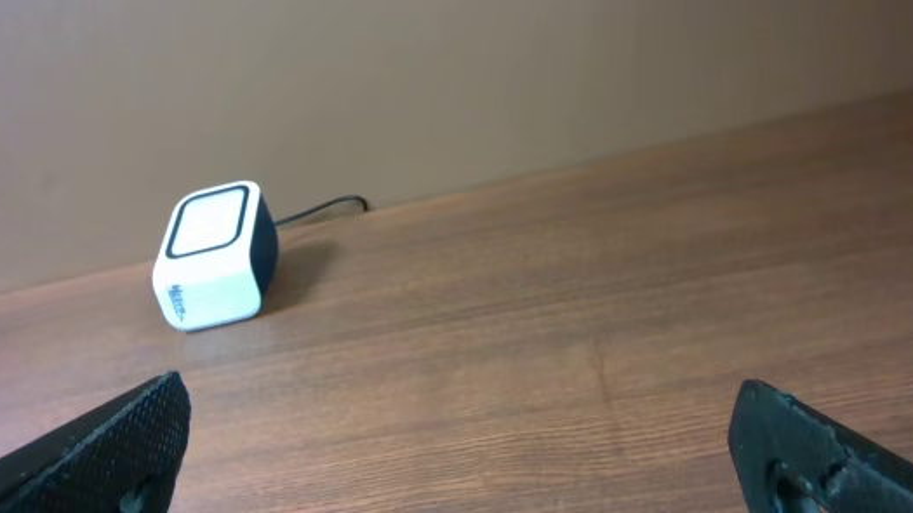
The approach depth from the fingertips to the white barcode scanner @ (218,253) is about 0.35m.
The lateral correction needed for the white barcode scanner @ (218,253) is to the left.
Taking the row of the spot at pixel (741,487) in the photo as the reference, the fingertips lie above it.
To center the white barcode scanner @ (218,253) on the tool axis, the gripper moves 0.21m to the left and 0.17m down.
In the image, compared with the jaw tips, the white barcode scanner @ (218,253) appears higher.
